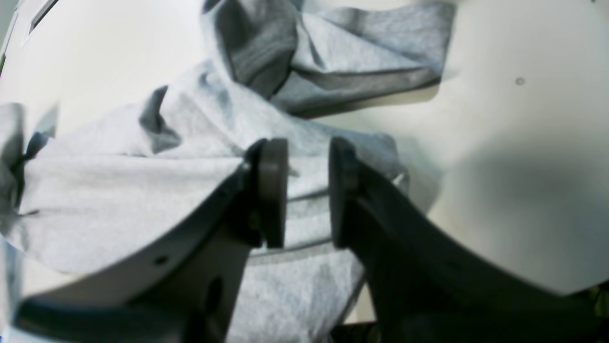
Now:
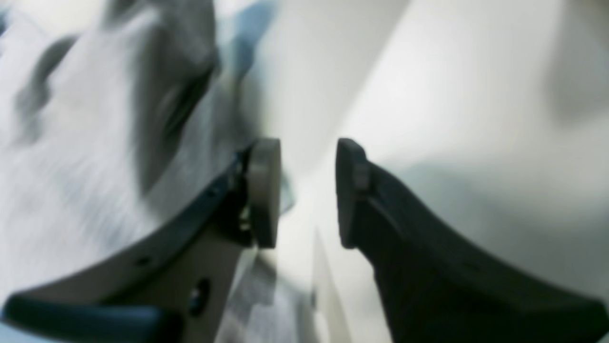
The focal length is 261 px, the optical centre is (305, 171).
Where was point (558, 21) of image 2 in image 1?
out of view
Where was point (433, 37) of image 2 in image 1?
out of view
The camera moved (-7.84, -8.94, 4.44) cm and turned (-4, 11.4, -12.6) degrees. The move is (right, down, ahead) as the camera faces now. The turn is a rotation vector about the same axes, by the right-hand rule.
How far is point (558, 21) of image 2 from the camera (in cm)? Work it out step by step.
Match in image 1: out of view, so can't triangulate
Depth ≈ 17.2 cm
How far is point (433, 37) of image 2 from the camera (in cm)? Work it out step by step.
Match in image 1: out of view, so can't triangulate
Depth ≈ 18.6 cm
